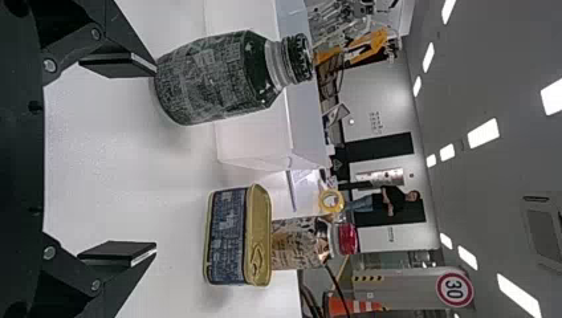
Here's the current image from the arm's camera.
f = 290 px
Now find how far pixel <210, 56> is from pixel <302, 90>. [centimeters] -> 32.7
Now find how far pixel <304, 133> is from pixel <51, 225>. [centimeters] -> 37.6
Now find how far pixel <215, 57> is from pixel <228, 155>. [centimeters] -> 13.4
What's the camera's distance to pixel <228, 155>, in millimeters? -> 330
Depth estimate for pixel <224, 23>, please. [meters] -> 0.374
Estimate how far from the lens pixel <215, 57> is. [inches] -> 8.6
